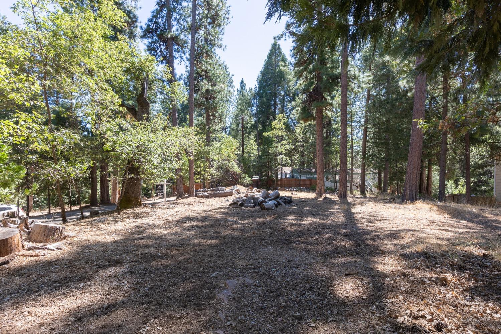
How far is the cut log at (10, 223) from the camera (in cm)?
527.5
